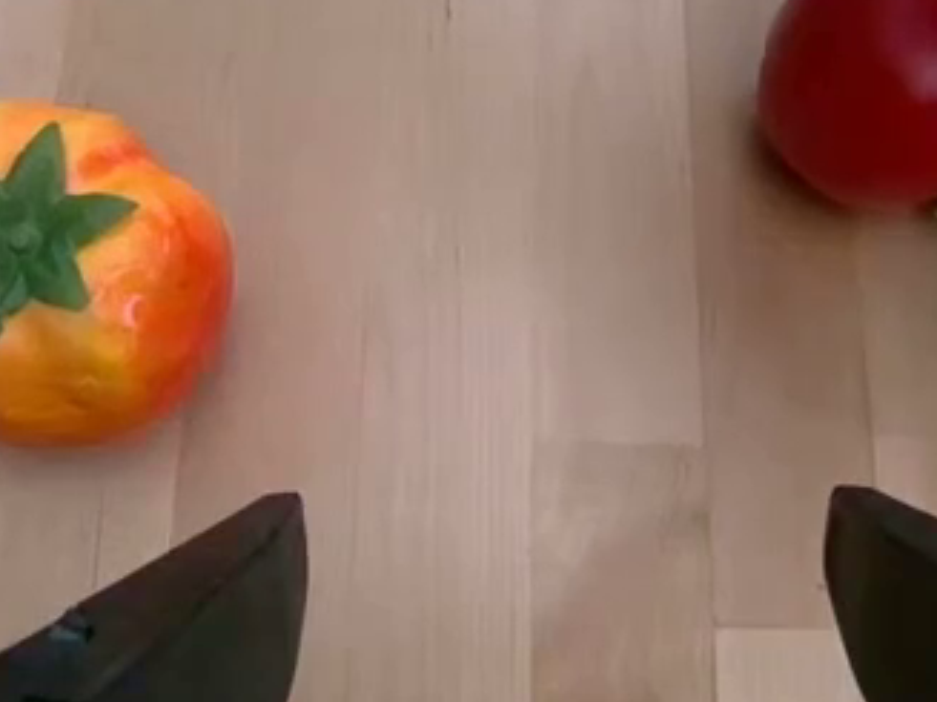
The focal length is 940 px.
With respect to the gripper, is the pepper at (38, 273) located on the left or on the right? Left.
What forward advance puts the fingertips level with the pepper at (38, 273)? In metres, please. Around 0.093 metres.
